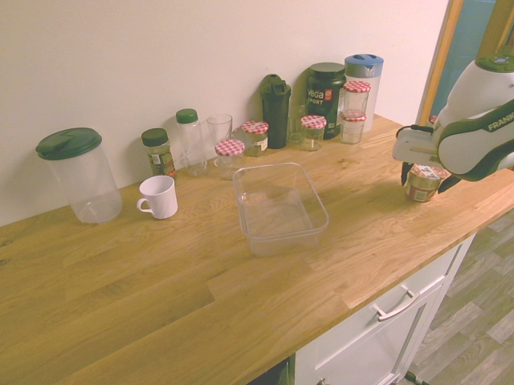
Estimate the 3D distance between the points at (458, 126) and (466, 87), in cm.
9.5
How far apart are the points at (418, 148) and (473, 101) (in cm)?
15.9
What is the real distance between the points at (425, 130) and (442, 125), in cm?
4.2
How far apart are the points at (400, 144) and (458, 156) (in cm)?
20.0
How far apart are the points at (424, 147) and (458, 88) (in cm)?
14.8
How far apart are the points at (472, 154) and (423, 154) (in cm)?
21.7
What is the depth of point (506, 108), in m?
0.41
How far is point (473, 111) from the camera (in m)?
0.54
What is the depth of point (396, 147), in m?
0.69
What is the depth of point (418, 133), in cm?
65.8
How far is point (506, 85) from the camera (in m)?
0.49
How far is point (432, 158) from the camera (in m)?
0.68
